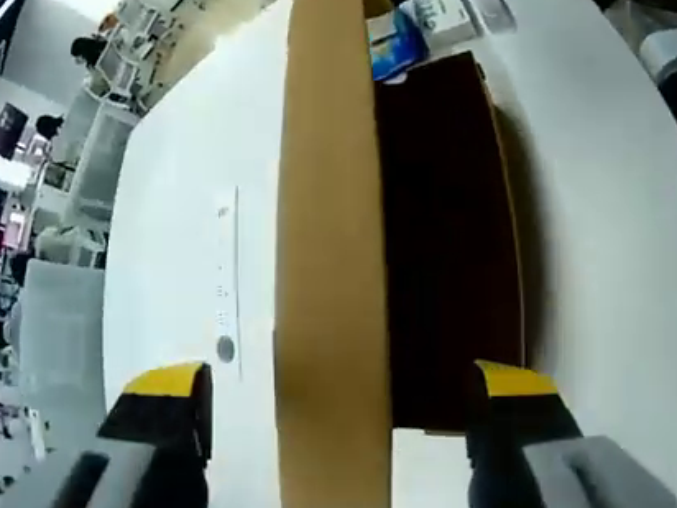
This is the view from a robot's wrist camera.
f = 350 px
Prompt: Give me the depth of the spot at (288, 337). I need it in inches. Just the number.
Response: 4.5

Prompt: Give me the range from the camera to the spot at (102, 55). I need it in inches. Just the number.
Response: 89.7

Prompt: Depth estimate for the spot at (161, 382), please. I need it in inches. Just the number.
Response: 3.7

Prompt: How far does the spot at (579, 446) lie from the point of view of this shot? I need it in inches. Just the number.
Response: 2.3

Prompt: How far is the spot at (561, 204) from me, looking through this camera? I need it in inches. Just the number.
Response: 10.4

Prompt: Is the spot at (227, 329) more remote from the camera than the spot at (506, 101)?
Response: yes

